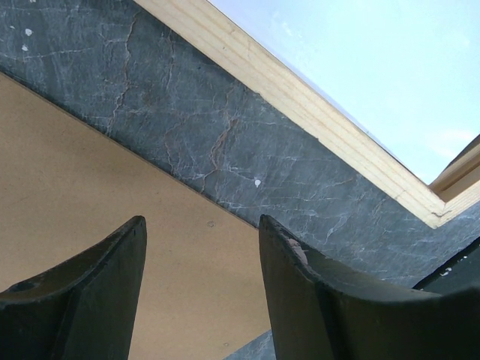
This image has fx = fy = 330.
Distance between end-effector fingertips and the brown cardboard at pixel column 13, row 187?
I estimate 11.1 centimetres.
